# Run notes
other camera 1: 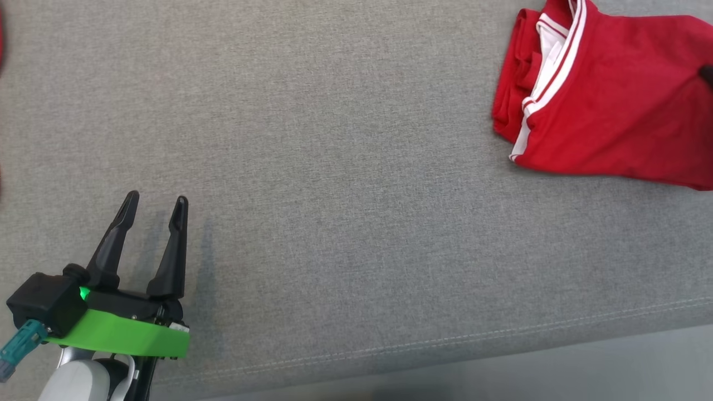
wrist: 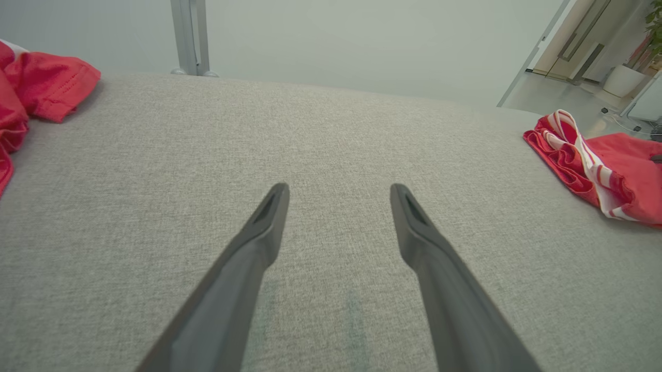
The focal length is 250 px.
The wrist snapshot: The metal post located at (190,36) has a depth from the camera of 52.8 centimeters.
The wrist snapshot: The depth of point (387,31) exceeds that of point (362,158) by 39.6 centimeters.
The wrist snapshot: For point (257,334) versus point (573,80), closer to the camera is point (257,334).
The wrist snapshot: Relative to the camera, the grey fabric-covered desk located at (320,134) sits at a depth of 24.1 centimeters.
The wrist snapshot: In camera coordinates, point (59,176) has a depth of 15.0 centimeters.
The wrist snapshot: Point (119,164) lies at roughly 16.7 centimeters from the camera.
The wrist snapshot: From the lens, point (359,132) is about 26.2 centimeters away.
